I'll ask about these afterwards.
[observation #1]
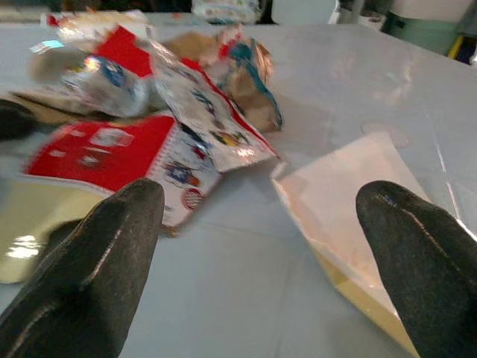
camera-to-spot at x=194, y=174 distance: 197 millimetres
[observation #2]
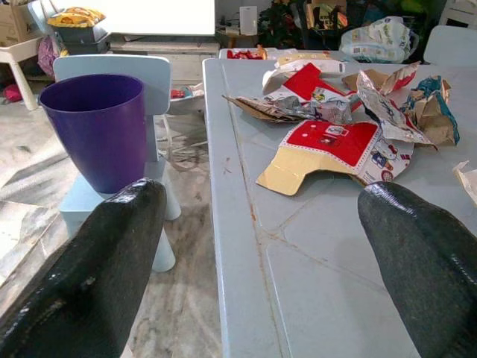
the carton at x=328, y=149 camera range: 277 millimetres
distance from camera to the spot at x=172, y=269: 1066 millimetres
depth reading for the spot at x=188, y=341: 877 millimetres
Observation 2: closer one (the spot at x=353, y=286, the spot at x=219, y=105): the spot at x=353, y=286
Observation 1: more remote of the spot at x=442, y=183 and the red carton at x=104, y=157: the spot at x=442, y=183
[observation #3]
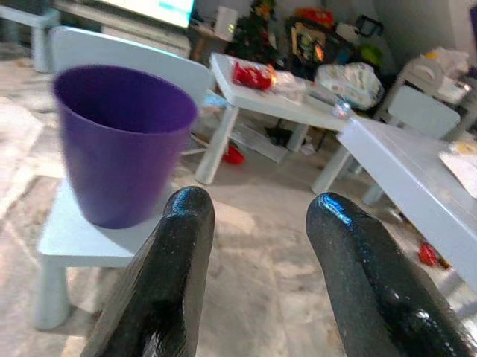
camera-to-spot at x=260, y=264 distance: 1146 millimetres
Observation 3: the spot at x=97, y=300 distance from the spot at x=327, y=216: 934 millimetres
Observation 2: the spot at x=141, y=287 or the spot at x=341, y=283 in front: the spot at x=141, y=287
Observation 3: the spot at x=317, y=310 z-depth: 1071 millimetres
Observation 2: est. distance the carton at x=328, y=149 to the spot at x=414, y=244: 212 millimetres
